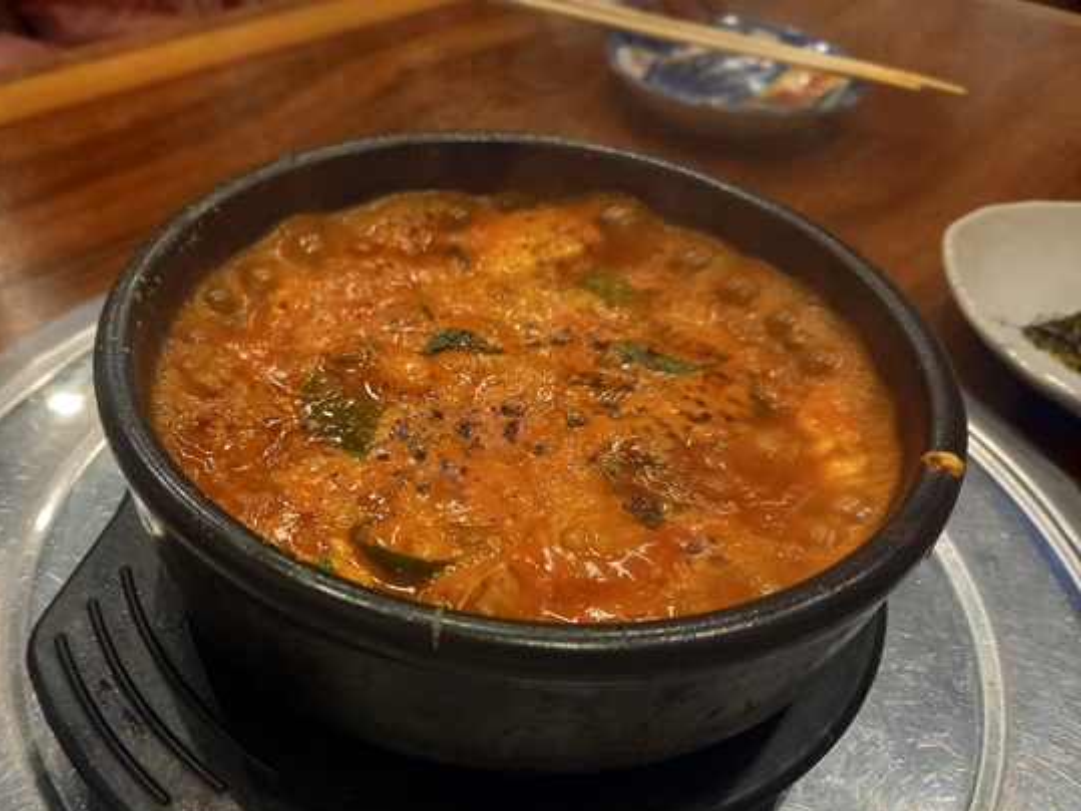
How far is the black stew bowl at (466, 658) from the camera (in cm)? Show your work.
Edge pixels: (109, 450), (965, 450)
Actual span ≈ 18.9 cm
Span in pixels = 965 − 109 = 856 px
Focal length ≈ 930 px
Depth = focal length × actual span / span in pixels = 930 × 18.9 / 856 = 20.5 cm
